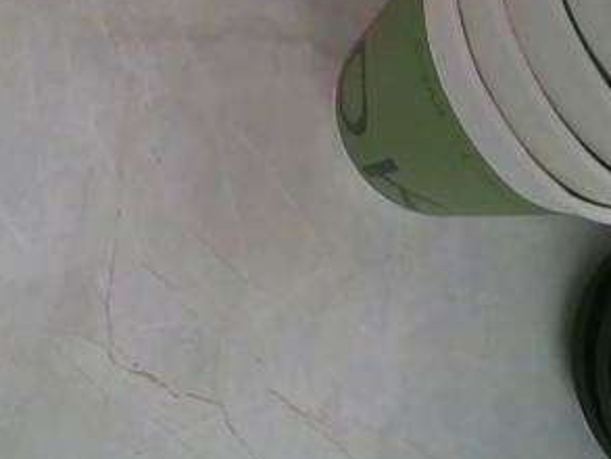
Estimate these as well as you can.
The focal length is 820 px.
Prompt: What's the distance to the point at x=543, y=457 from the camera position in cm? Roughly is fine.
Response: 28

Prompt: Depth of the point at x=151, y=247 from the viewer in cm? Roughly is fine.
Response: 25

Prompt: what depth is the point at x=157, y=76 at
Report lengths in cm. Roughly is fine.
Response: 25

Prompt: distance from the point at x=543, y=457 to the point at x=334, y=151 in cm? Roughly is fine.
Response: 12

Prompt: How far does the camera sit from the point at x=49, y=422 in cm? Roughly is fine.
Response: 23

Prompt: what depth is the point at x=334, y=151 at
Report lengths in cm. Roughly is fine.
Response: 27

Prompt: How far does the camera sit from the point at x=276, y=364 in cm? Roughly is fine.
Response: 25

Prompt: what depth is the point at x=334, y=184 at
Report lengths in cm. Roughly is fine.
Response: 26

